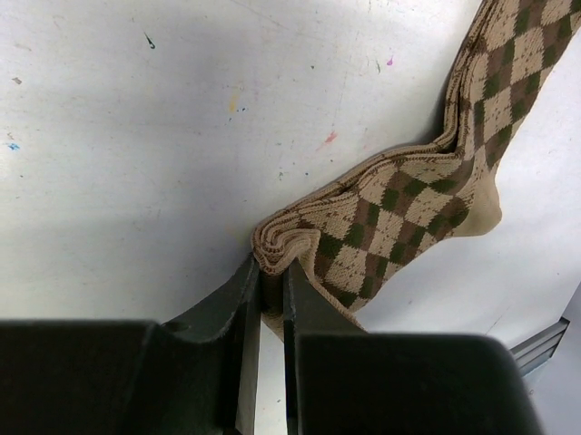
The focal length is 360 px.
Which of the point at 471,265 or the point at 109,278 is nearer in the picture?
the point at 109,278

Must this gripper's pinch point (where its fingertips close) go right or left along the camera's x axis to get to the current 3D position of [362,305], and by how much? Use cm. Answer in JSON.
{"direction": "right", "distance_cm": 4.6}

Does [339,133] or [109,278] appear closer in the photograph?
[109,278]

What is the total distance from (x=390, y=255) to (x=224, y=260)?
0.301 ft

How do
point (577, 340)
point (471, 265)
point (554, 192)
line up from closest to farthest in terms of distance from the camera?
point (471, 265) → point (554, 192) → point (577, 340)

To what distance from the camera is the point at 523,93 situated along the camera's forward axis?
0.193 m

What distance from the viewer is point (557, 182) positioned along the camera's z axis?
11.97 inches

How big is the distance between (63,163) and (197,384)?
8.4 centimetres

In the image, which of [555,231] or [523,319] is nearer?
[555,231]

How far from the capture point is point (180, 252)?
136 mm

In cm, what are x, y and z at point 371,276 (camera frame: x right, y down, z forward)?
(4.4, 3.0, 18.8)

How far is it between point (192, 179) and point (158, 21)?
1.97 inches

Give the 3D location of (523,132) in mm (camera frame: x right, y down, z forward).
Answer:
(158, -59, 237)

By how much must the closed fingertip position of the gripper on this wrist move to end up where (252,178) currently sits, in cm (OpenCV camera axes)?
(-0.8, -3.4, -0.9)

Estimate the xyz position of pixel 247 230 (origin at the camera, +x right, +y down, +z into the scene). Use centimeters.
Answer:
(-1.8, 0.5, 14.9)

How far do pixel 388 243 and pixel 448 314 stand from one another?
149 millimetres

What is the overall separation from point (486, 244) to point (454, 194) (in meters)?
0.114

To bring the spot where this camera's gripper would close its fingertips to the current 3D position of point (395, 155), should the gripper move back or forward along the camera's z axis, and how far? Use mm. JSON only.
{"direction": "forward", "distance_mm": 21}

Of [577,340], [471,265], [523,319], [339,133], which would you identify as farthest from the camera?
[577,340]

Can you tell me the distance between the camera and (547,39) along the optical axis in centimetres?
18.5

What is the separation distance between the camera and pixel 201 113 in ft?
0.391

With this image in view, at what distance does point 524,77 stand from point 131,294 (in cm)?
22.0

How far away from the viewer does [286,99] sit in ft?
0.439

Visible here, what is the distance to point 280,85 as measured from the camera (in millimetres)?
130

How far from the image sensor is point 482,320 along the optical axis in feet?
1.132

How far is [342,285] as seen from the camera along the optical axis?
0.179m

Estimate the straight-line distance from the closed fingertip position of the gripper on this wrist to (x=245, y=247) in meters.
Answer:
0.014
